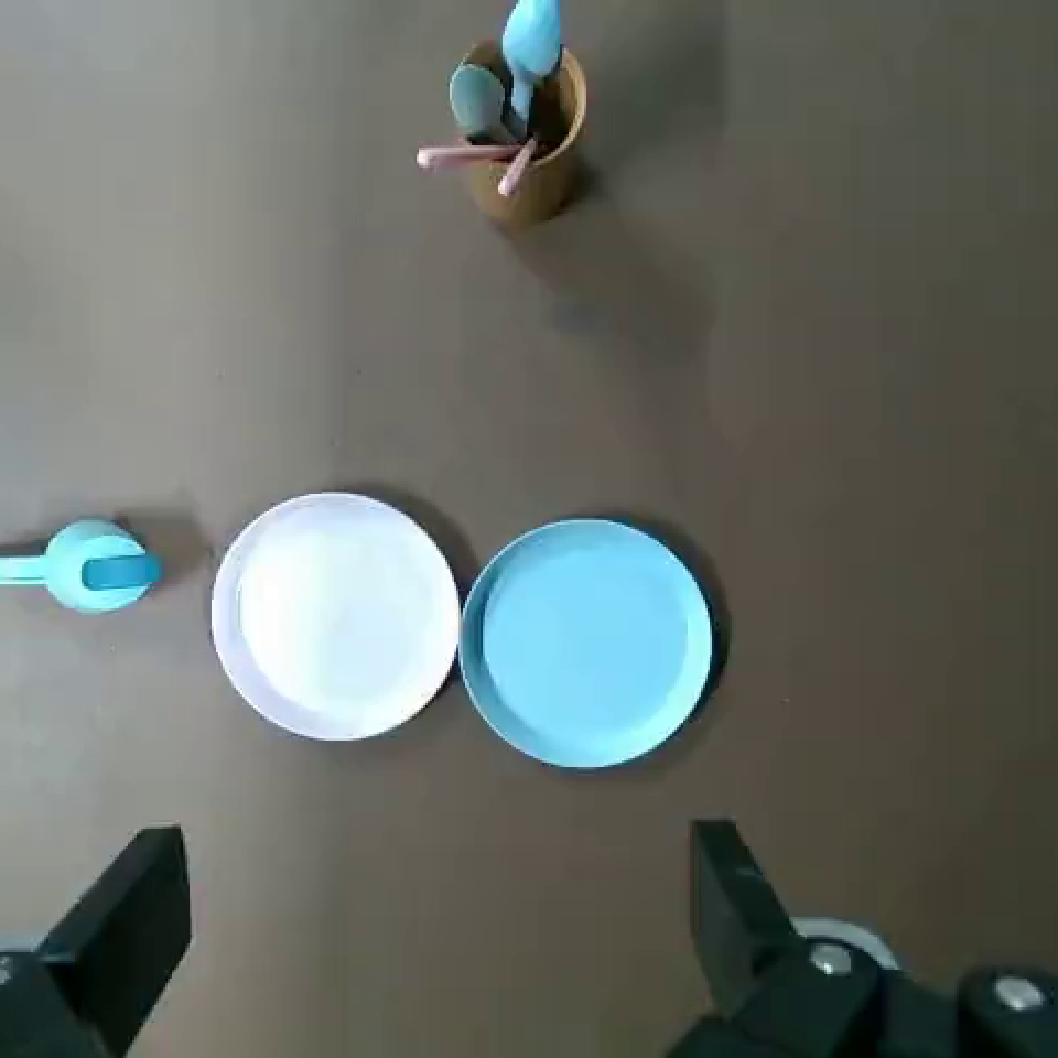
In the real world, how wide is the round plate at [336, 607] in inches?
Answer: roughly 7.1 inches
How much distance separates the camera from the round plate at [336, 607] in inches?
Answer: roughly 25.2 inches
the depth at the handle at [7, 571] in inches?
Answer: roughly 23.5 inches
